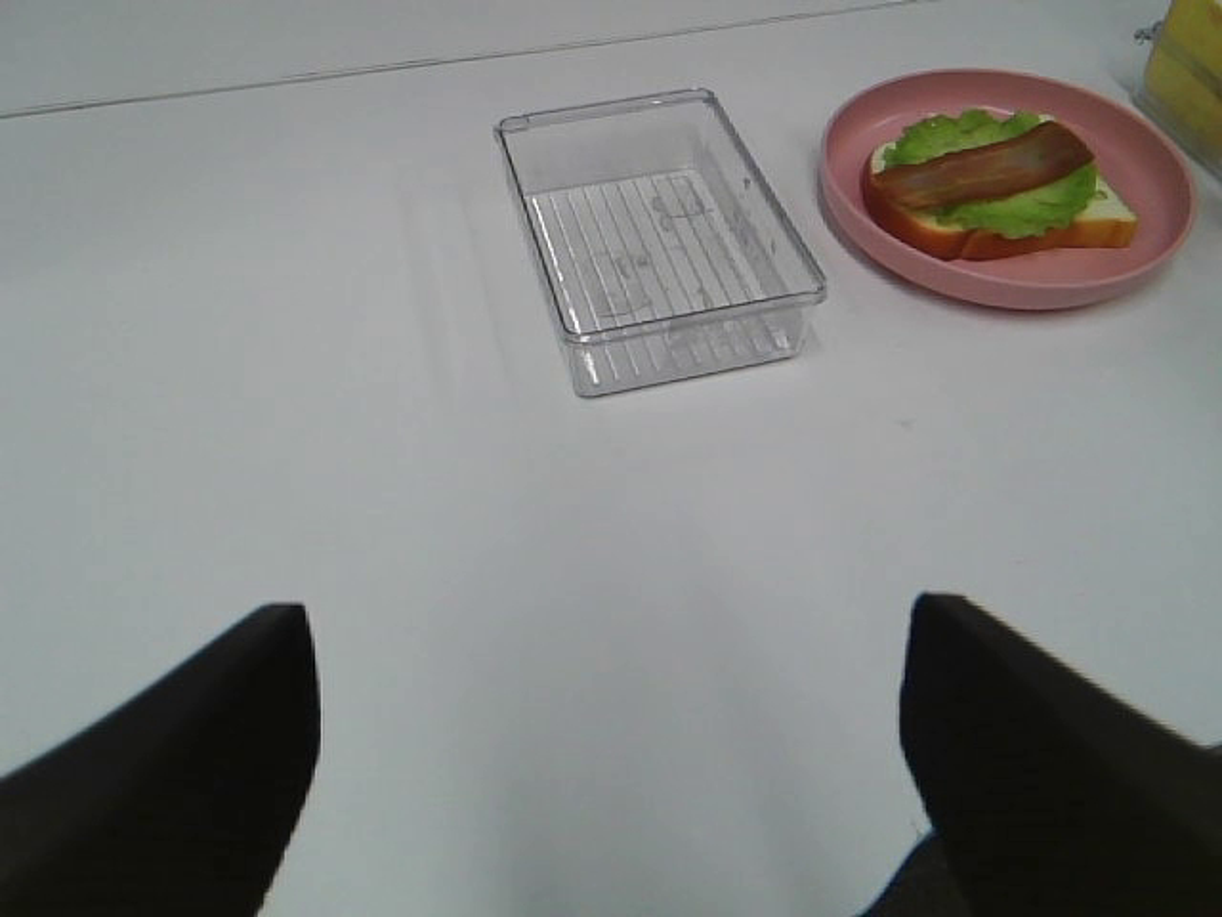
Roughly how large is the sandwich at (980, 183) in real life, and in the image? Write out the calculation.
True size: about 13.1 cm
Edges: (864, 194), (1098, 173)
Size in pixels = sqrt((1098 - 864)^2 + (194 - 173)^2) = 235 px
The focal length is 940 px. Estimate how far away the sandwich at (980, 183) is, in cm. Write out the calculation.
Distance from the camera = focal length * true size / size in pixels = 940 * 13.1 / 235 = 52.4 cm
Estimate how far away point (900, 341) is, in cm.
50.2
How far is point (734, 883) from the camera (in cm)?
32.9
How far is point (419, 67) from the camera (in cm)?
67.9
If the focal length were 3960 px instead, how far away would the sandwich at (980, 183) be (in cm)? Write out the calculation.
Distance from the camera = focal length * true size / size in pixels = 3960 * 13.1 / 235 = 220.7 cm
